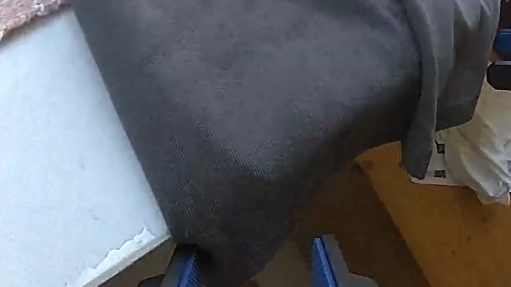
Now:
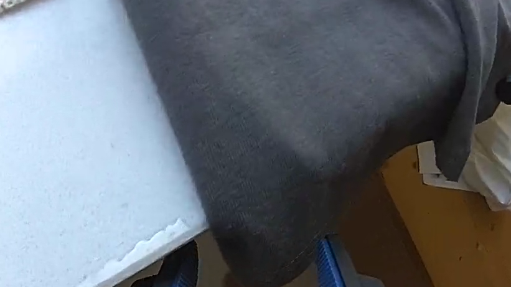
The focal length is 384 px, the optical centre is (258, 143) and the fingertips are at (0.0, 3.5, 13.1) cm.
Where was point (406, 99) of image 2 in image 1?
[356, 107]
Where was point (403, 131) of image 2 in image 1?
[359, 135]
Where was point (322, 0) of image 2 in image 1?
[269, 17]
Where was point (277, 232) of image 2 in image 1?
[234, 238]
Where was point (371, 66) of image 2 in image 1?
[319, 77]
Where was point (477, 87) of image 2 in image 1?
[434, 88]
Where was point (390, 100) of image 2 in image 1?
[339, 108]
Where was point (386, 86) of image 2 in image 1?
[335, 95]
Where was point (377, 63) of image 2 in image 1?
[326, 73]
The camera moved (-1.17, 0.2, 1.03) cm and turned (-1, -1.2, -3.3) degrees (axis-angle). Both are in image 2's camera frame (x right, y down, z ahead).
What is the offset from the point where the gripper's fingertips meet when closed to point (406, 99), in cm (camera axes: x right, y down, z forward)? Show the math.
Match in image 1: (356, 107)
Lens distortion: too large to triangulate
Depth ≈ 11.7 cm
Right of the camera ≈ 4.8 cm
Down from the camera ≈ -1.4 cm
Offset = (right, down, depth) − fingertips = (4.8, -1.4, 11.7) − (0.0, 3.5, 13.1) = (4.8, -4.9, -1.4) cm
Would the fingertips close on that exact spot? no
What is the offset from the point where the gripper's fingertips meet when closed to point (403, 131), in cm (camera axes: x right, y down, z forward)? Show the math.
Match in image 1: (359, 135)
Lens distortion: too large to triangulate
Depth ≈ 12.3 cm
Right of the camera ≈ 4.9 cm
Down from the camera ≈ -0.4 cm
Offset = (right, down, depth) − fingertips = (4.9, -0.4, 12.3) − (0.0, 3.5, 13.1) = (4.9, -3.9, -0.8) cm
Would the fingertips close on that exact spot? no
